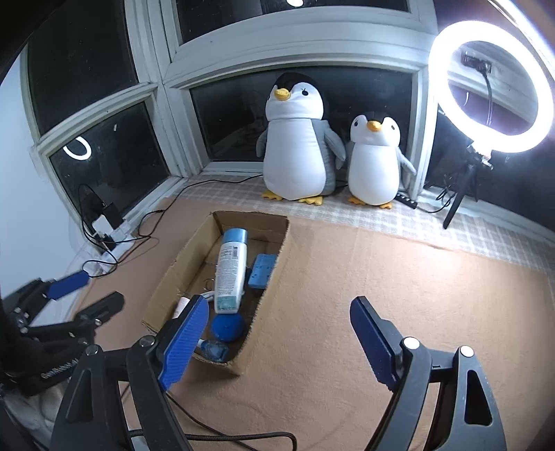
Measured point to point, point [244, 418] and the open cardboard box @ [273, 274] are 21 cm apart.
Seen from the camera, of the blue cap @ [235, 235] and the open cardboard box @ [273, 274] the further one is the blue cap.
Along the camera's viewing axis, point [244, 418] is 21 cm out.
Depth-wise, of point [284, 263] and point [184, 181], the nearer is point [284, 263].
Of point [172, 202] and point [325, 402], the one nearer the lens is point [325, 402].
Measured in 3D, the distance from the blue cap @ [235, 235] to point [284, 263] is 10 cm.
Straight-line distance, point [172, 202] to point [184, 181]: 13 cm.
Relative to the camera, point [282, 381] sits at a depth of 24 cm.
